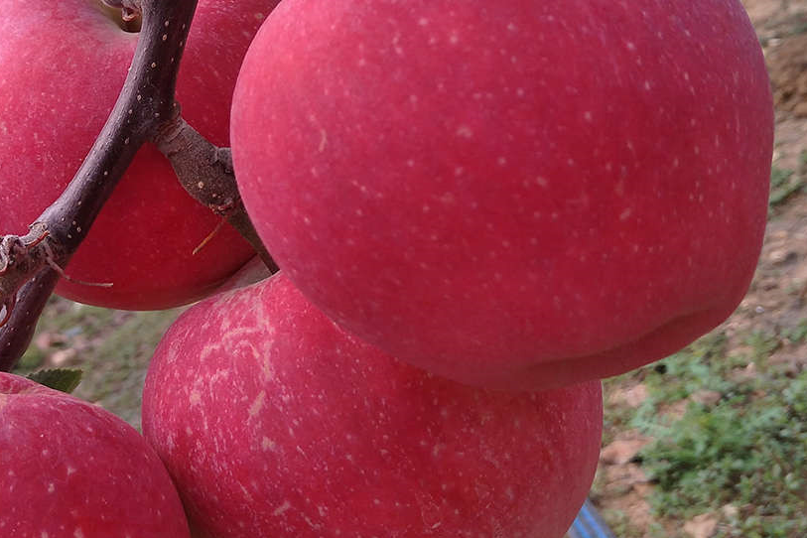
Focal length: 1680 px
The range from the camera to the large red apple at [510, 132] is 0.250 m.
